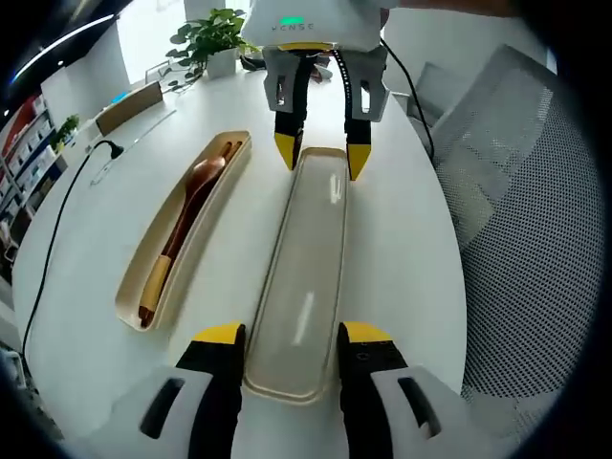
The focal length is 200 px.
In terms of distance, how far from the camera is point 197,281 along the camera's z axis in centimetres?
13.9

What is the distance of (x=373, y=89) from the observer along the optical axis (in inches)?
4.46

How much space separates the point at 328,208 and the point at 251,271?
0.280 feet

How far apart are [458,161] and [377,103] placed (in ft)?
0.572

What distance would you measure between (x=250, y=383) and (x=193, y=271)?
0.095 meters

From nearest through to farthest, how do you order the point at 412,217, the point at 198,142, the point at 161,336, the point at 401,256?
the point at 161,336
the point at 401,256
the point at 412,217
the point at 198,142

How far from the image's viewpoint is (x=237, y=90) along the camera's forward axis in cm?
43.7

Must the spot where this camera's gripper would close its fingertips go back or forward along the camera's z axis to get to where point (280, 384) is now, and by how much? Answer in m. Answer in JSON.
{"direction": "back", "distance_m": 0.033}

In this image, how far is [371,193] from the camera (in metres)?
0.191

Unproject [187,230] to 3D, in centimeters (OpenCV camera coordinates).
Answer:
(-9.5, -0.1, 15.5)

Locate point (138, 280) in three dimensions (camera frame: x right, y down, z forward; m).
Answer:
(-0.133, 0.041, 0.125)

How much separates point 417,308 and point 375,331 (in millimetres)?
61

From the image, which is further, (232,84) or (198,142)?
(232,84)

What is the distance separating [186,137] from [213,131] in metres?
0.052

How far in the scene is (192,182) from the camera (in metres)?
0.177

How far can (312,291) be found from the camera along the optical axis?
0.445 feet

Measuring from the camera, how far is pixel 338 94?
0.386 meters

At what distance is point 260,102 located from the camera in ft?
1.155

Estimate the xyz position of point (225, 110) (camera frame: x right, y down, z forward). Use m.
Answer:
(-0.150, -0.247, 0.340)

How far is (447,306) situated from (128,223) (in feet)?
1.089

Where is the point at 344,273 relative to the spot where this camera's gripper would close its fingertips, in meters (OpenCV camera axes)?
(0.036, -0.020, 0.020)

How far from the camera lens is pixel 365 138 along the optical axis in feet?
0.484

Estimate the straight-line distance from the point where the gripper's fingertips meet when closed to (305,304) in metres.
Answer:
0.009

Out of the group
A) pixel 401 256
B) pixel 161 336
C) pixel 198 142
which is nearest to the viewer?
pixel 161 336

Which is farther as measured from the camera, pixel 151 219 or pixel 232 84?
pixel 232 84

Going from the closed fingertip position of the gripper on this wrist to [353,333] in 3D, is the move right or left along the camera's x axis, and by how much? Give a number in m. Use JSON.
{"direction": "right", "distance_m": 0.030}

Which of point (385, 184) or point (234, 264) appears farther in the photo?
point (385, 184)
